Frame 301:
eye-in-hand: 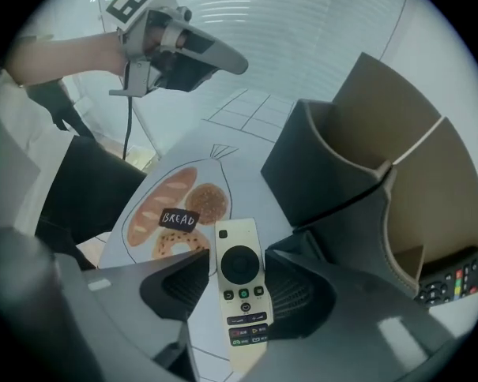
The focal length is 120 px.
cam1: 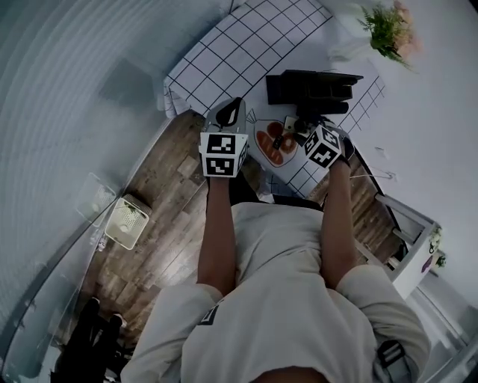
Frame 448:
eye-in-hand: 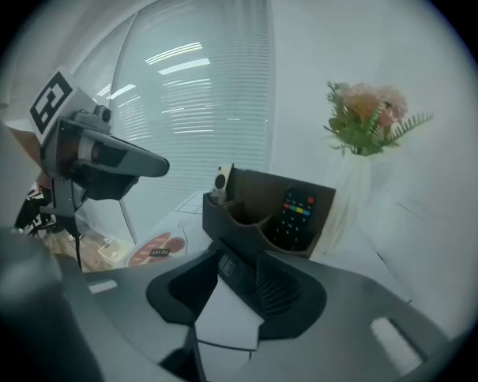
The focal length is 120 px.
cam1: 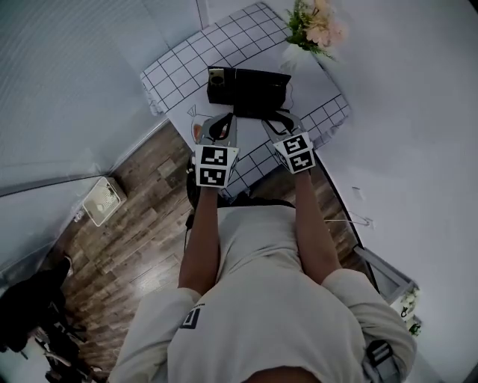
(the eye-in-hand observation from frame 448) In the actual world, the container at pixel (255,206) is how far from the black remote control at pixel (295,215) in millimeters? about 84 mm
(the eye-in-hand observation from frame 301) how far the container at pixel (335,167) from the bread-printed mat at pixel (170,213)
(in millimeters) about 167 mm
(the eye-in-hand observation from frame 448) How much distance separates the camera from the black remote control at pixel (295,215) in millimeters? about 148 mm
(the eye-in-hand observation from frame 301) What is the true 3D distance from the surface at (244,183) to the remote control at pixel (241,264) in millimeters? about 95 mm
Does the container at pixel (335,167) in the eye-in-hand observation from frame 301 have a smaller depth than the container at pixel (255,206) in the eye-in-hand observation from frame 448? yes
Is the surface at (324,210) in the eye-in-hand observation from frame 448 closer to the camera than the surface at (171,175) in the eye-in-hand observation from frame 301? yes
